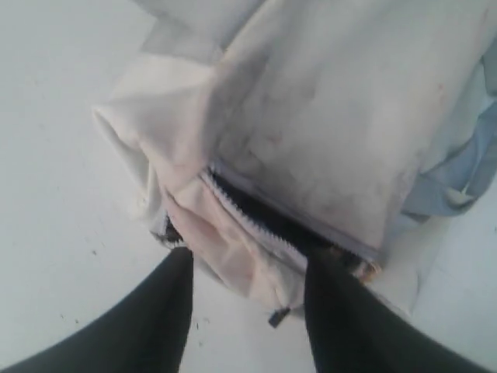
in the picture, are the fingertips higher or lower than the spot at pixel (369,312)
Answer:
Higher.
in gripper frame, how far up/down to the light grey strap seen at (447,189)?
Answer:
Down 3.2 inches.
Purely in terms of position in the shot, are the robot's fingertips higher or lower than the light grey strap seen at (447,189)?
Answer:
Lower.
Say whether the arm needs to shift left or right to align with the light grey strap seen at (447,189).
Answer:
Right.
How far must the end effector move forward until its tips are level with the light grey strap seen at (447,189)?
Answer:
9.8 inches.
